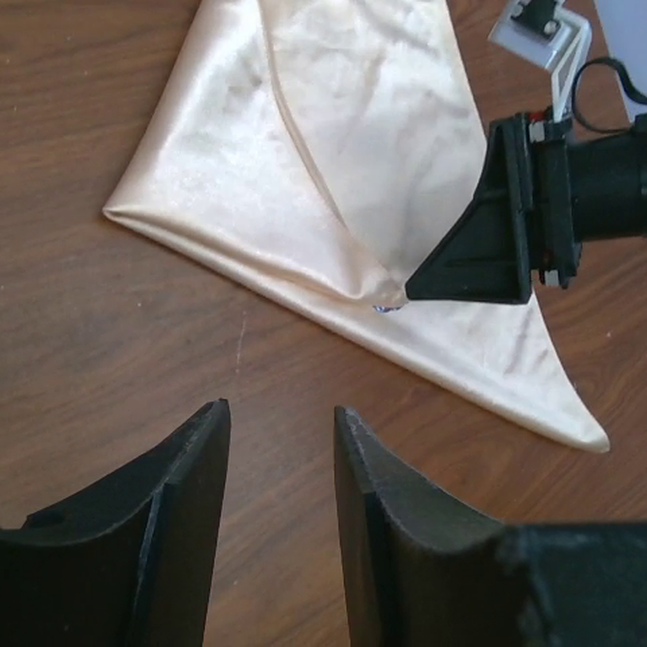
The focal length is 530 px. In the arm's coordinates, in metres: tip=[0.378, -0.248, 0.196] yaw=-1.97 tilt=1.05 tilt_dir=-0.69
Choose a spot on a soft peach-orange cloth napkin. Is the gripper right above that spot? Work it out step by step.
Soft peach-orange cloth napkin: pixel (307, 161)
Going straight down, the gripper lands at: (153, 408)
Error right in the picture ≈ 0.099 m
Error up in the picture ≈ 0.172 m
Picture right, in the arm's axes = (cos(yaw), sin(yaw)) = (cos(-1.97), sin(-1.97)) = (-0.389, -0.921)
Picture up, in the arm's axes = (-sin(yaw), cos(yaw)) = (0.921, -0.389)
Move = error right × picture right + error up × picture up = 0.099 × (-0.389, -0.921) + 0.172 × (0.921, -0.389) = (0.120, -0.158) m
Target = tip + move = (0.378, -0.248) + (0.120, -0.158) = (0.498, -0.406) m
Distance to move = √(0.120² + (-0.158)²) = 0.198 m
Lined up (within 0.02 m)? 0.198 ≥ 0.02, so no
